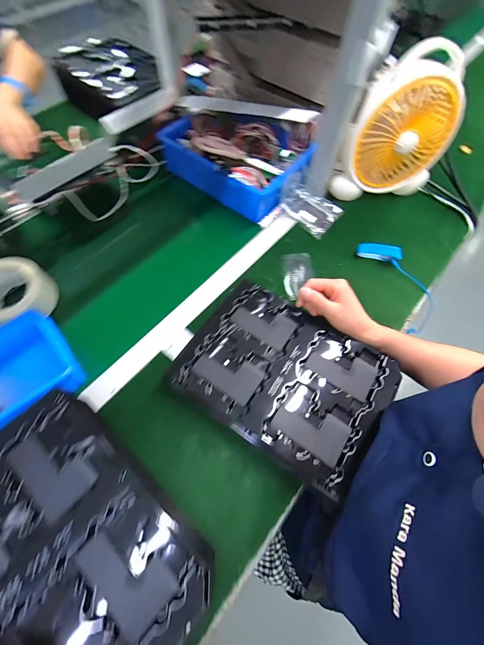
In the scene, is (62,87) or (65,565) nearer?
(65,565)

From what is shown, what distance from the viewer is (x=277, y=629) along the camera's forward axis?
1.649 ft

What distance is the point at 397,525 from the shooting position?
0.227 m

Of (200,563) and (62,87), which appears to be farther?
(62,87)

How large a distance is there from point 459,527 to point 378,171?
653 mm

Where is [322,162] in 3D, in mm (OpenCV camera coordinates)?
(167, -333, 572)

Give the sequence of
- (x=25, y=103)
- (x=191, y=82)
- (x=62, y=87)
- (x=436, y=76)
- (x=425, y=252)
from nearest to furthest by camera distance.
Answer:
(x=436, y=76) < (x=425, y=252) < (x=25, y=103) < (x=62, y=87) < (x=191, y=82)

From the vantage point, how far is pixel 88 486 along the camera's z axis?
0.302 meters

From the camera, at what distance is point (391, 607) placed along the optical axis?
0.204 metres

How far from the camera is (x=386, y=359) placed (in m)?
0.411

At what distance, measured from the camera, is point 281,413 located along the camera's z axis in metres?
0.383

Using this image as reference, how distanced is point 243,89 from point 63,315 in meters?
0.683

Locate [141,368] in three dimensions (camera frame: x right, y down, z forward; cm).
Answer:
(-16.5, 7.5, 45.0)

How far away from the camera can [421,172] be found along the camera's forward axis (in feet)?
1.948

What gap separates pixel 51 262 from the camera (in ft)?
1.710

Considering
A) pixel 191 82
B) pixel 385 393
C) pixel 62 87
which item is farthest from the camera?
pixel 191 82

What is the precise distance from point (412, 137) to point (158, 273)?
0.558m

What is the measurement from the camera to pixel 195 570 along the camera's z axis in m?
0.275

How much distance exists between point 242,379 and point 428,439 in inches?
9.05

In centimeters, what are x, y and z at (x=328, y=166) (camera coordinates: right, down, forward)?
(18.2, -33.0, 57.9)

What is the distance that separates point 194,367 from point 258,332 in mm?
113

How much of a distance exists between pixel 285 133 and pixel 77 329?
592 millimetres
